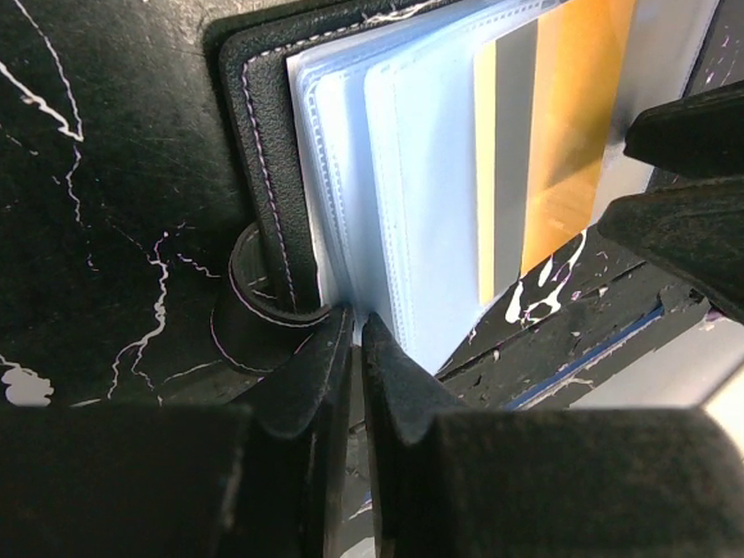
Tell me the gap between the fingertips and the card holder @ (262,135). Measure in centimeters.
about 6.7 cm
